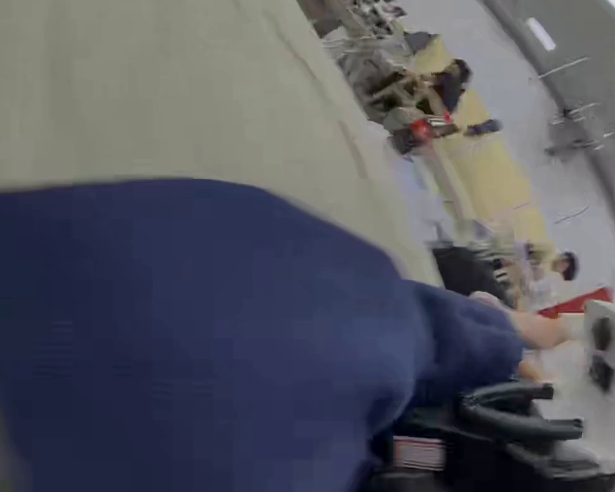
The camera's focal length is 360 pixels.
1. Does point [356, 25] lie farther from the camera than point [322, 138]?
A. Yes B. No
A
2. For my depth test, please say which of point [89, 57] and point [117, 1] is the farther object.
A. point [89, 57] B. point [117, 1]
B
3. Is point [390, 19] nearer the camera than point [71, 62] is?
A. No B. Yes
A
